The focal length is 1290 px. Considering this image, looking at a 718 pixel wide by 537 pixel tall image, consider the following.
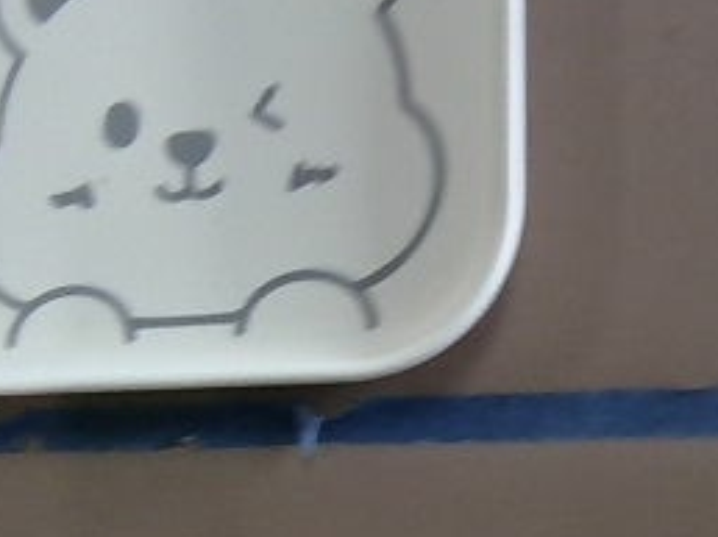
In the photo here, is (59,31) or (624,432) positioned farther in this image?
(59,31)

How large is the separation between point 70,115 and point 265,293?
6.5 centimetres

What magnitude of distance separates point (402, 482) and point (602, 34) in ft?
0.33

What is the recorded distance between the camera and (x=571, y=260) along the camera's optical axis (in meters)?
0.26

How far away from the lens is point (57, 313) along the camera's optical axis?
0.29 metres

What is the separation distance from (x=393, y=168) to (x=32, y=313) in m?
0.09

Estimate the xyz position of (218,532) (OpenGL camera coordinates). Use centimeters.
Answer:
(-3.0, -5.6, -27.2)

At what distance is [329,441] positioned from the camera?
269 millimetres

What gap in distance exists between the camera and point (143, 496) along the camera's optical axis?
0.917ft

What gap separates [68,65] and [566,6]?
0.376 feet

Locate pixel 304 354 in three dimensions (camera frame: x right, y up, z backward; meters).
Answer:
(-0.011, -0.018, -0.272)

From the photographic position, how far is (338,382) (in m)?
0.27

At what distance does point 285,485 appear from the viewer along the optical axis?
270 millimetres

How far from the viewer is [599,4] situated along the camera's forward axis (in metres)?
0.27

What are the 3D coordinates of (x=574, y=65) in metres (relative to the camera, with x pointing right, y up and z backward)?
(0.044, 0.041, -0.268)

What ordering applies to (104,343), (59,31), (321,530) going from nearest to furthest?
(321,530) → (104,343) → (59,31)

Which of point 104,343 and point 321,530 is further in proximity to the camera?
point 104,343

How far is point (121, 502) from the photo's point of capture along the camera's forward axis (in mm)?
281

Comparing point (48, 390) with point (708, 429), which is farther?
point (48, 390)

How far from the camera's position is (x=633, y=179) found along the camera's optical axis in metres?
0.26

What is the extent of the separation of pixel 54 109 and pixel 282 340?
8.0 centimetres

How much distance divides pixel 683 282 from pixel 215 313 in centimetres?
9.9

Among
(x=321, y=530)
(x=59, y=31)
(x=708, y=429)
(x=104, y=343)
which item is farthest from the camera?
(x=59, y=31)
